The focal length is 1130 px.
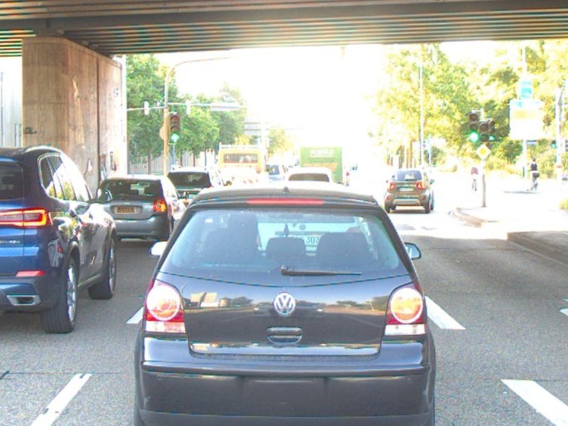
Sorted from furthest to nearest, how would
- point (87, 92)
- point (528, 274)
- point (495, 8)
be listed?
point (87, 92) > point (495, 8) > point (528, 274)

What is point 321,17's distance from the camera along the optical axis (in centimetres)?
2856

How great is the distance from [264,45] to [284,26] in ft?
14.3

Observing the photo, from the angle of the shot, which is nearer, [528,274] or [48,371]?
[48,371]

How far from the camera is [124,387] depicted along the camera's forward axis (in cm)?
823

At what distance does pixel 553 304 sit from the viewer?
1368cm

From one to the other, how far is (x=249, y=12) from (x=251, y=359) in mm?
24345

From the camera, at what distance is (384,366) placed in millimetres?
5555

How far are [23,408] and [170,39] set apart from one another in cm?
2680

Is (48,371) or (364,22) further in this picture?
(364,22)

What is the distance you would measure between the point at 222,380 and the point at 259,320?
0.33 meters

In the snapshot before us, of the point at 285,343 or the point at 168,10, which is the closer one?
the point at 285,343

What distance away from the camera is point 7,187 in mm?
10053

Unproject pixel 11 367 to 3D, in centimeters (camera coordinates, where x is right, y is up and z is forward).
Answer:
(-217, -117, 904)

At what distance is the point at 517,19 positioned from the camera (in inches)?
1171

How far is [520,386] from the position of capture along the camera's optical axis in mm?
8355

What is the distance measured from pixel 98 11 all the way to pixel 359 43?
10.9 m

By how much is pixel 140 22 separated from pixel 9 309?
20.6 metres

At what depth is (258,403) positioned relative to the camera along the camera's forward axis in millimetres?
5518

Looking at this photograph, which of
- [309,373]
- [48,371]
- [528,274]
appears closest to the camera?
[309,373]

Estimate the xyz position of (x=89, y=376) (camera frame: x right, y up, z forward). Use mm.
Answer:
(-1466, -1175, 8557)

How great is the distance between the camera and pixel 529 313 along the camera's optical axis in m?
12.8

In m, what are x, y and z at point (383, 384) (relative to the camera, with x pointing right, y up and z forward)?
(0.48, -0.78, 5.47)
